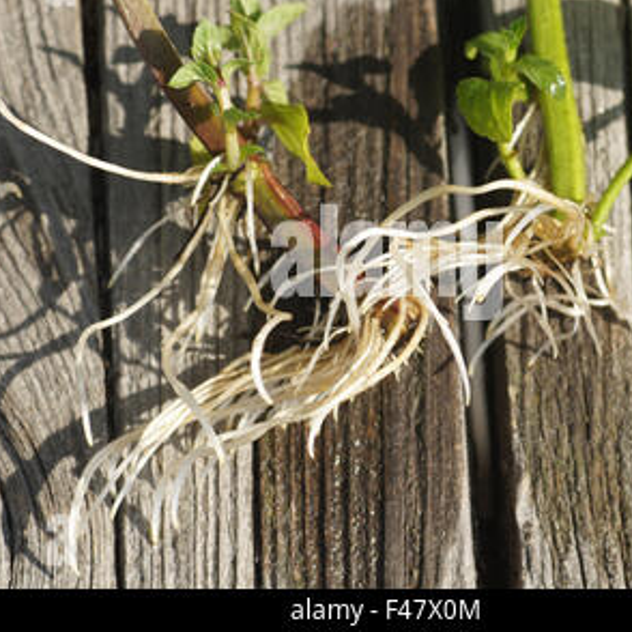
The span of the green leaf seen at (293, 134) along its longest direction is 2.3 cm.
